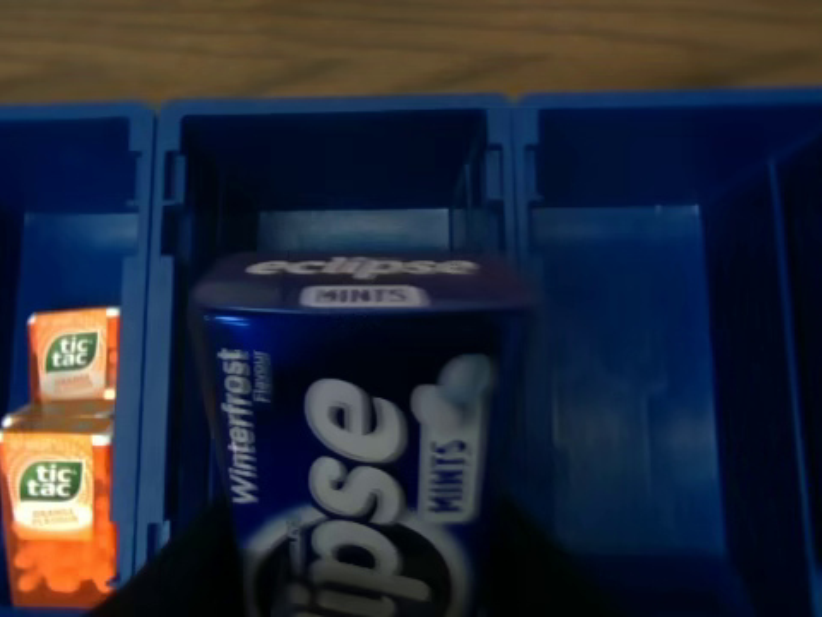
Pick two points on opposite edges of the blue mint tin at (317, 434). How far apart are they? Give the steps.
Actual size ≈ 3.3 cm
Edges: (215, 434), (501, 436)
Size in pixels = √((501 - 215)² + (436 - 434)²) = 286 px
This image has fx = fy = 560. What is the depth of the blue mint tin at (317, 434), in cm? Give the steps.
Depth = focal length × actual size / size in pixels = 560 × 3.3 / 286 = 6.5 cm
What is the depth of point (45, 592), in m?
0.188
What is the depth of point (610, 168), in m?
0.192
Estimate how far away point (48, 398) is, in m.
0.208
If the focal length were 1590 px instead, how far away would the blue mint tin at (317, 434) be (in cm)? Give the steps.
Depth = focal length × actual size / size in pixels = 1590 × 3.3 / 286 = 18.3 cm
